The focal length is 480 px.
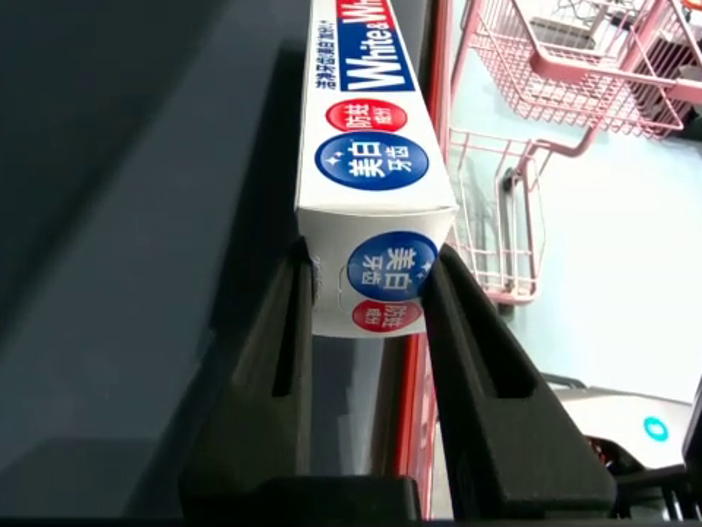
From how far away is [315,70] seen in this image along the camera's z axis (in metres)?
0.15

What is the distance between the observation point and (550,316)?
1.32 m

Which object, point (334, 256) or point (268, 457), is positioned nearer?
point (268, 457)

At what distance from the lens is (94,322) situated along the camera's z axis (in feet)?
0.54

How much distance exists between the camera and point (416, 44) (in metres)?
0.32

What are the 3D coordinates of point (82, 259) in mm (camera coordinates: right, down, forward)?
(-103, -1, 179)

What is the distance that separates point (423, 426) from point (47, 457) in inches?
4.65

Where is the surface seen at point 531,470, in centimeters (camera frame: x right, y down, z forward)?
(2.6, 2.9, 6.7)

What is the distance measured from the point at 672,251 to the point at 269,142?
5.771 feet

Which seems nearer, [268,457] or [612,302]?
[268,457]

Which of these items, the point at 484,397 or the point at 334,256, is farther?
the point at 334,256

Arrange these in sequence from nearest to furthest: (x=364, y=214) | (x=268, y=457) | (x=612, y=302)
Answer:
(x=268, y=457) → (x=364, y=214) → (x=612, y=302)

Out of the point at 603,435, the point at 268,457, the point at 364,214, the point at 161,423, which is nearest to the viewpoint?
the point at 268,457

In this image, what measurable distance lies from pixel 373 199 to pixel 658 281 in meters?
1.69

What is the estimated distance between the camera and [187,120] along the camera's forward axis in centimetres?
23.7

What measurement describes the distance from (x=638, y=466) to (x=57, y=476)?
3.146ft

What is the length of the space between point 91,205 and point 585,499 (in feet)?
0.66

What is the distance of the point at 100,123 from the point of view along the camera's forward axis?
226mm

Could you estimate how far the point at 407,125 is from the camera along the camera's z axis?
0.12m

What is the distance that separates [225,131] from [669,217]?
1895 millimetres

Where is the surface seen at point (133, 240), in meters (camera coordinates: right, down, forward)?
(-0.087, -0.009, 0.187)

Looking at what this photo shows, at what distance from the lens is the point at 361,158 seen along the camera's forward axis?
0.11 metres

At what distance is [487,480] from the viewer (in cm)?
6.9
